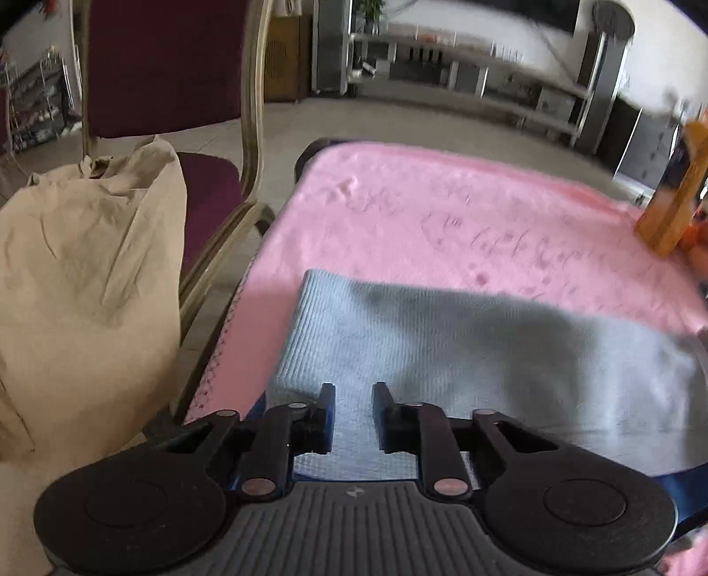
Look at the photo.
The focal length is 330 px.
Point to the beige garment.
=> <84, 275>
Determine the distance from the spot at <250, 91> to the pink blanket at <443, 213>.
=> The distance is about 28.7 centimeters.
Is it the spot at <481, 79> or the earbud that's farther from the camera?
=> I don't see the earbud anywhere in the frame.
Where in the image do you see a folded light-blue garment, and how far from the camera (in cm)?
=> <465, 355>, 21.6 centimeters
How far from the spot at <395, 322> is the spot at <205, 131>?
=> roughly 189.0 centimeters
